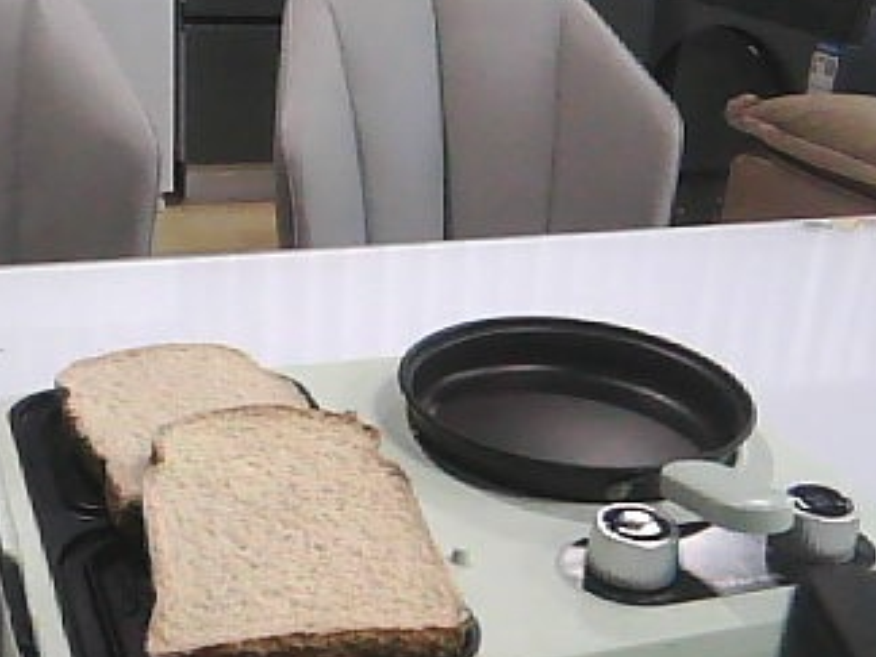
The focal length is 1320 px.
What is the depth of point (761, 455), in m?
0.61
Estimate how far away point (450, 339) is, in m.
0.67
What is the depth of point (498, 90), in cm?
150.8
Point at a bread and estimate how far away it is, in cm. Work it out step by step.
Position in the image: (296, 561)
Endpoints: (149, 549), (427, 532)
Size in pixels = √((427 - 149)² + (549 - 532)²) = 279 px
Physical size ≈ 10.1 cm
Depth = focal length · physical size / size in pixels = 1320 · 10.1 / 279 = 47.8 cm
